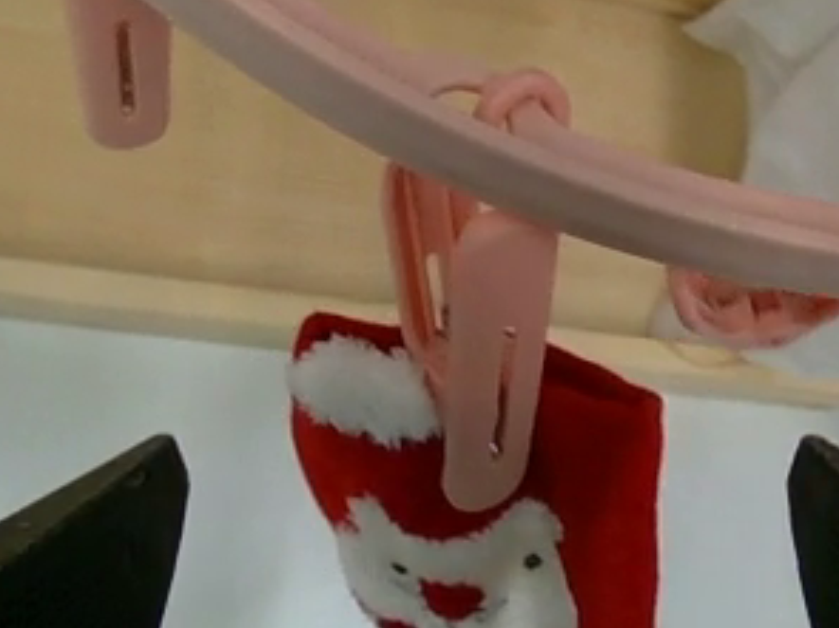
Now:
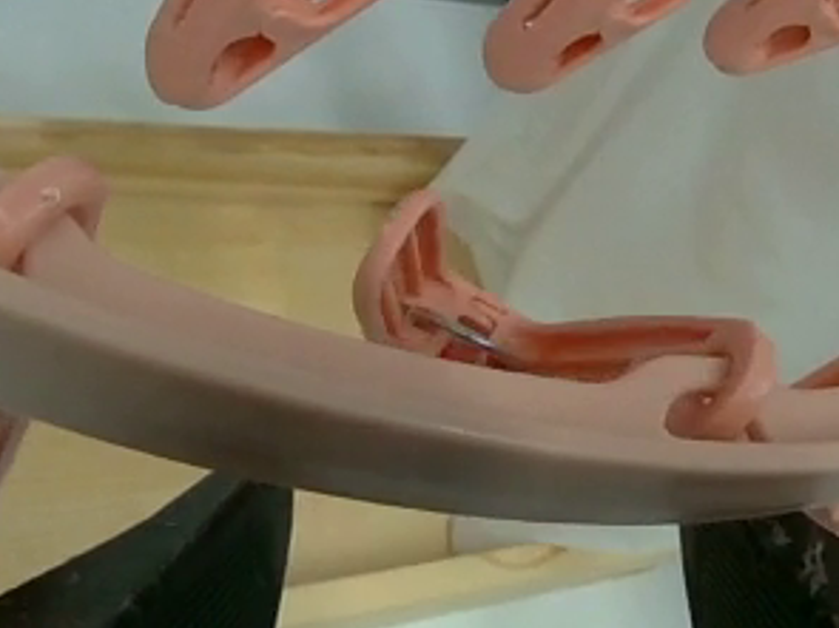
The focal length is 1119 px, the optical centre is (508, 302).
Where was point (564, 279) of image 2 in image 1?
[818, 119]
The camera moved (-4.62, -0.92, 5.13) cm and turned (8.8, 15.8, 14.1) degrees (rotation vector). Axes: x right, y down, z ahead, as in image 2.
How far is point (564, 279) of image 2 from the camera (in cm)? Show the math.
Match in image 1: (818, 119)
Lens distortion: small
Without the rotation = (818, 119) rotated by (-8.8, -15.8, -14.1) degrees = (472, 265)
Parallax in x = 472 - 564 = -92 px
Pixels from centre = 472 - 508 = -36 px
Depth = (focal length * move right - pixels from centre * move ahead) / parallax = (1119 * (-4.62) - (-36) * 5.13) / (-92) = (-5169.78 - (-184.68)) / (-92) = -4985.1 / (-92) = 54.2 cm
